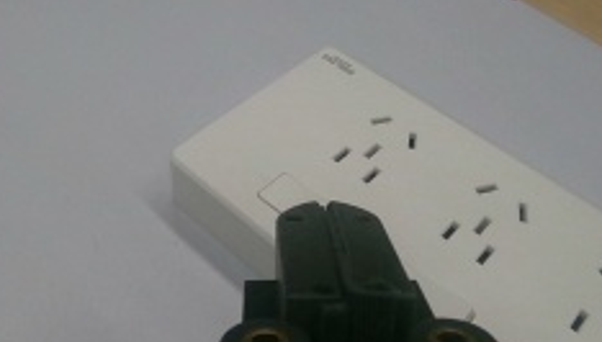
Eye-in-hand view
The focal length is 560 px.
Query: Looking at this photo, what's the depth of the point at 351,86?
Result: approximately 22.0 cm
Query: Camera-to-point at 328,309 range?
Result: approximately 7.7 cm
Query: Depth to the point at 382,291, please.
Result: approximately 7.9 cm
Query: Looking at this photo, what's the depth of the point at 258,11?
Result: approximately 29.0 cm
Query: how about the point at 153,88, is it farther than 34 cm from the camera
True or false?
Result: false
